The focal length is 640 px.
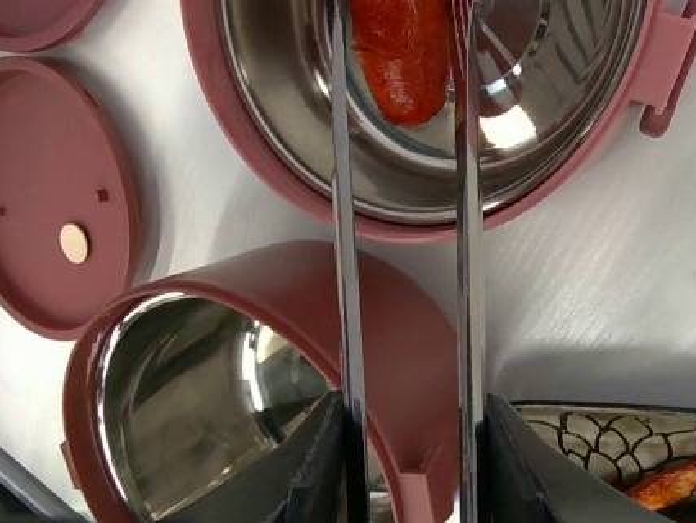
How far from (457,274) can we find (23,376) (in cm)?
30.7

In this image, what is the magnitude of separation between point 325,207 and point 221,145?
107 millimetres

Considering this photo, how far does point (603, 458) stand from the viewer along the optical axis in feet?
0.759

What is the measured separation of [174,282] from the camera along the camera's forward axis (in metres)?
0.210

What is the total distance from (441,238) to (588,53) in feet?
0.267

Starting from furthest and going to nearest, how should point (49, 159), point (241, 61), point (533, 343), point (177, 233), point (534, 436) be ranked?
point (49, 159), point (177, 233), point (533, 343), point (241, 61), point (534, 436)

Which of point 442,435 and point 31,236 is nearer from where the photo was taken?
point 442,435

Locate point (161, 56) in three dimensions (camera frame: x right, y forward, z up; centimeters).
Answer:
(-8.2, 30.7, 9.1)

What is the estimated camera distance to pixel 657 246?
0.715 ft

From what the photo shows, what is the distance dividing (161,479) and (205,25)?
0.586ft

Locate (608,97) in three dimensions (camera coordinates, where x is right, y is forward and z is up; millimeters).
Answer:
(66, 159, 41)

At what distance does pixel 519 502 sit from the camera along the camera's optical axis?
80 mm

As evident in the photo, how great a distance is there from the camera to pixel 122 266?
34.1 centimetres

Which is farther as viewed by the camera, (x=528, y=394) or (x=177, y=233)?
(x=177, y=233)

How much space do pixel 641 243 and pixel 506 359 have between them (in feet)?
0.234

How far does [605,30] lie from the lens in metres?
0.205

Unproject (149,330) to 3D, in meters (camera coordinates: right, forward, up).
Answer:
(-0.072, 0.243, -0.026)

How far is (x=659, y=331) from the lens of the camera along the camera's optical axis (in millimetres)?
224

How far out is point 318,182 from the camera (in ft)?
0.722

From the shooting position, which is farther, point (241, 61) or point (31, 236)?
point (31, 236)

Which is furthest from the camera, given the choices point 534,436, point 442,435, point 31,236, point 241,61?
point 31,236

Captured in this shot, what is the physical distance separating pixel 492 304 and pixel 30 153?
0.256 meters

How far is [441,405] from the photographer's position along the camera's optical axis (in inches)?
8.29
